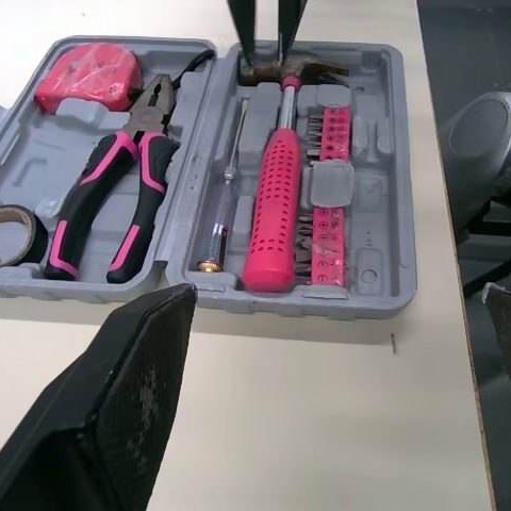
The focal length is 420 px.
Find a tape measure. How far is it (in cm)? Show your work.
Location: (93, 66)
Endpoints: (42, 80), (141, 75)
Span in pixels = sqrt((141 - 42)**2 + (80 - 75)**2) = 99 px
Actual span ~ 6.2 cm
Distance = focal length * actual span / span in pixels = 420 * 6.2 / 99 = 26.3 cm
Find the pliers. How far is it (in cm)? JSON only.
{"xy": [144, 192], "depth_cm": 22.6}
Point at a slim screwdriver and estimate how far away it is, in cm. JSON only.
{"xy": [223, 203], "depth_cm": 22.6}
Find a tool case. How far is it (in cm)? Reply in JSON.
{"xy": [385, 212], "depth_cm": 23.4}
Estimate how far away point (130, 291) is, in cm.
19.6
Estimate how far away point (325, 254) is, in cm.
20.5
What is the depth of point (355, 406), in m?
0.187
